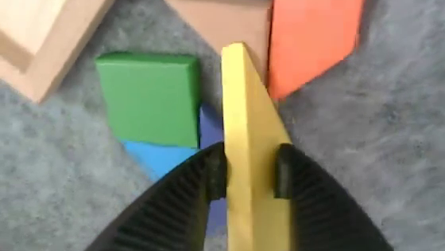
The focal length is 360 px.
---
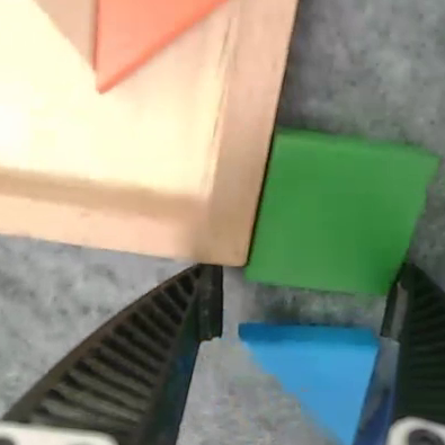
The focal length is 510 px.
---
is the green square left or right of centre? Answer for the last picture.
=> right
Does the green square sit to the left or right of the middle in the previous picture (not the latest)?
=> left
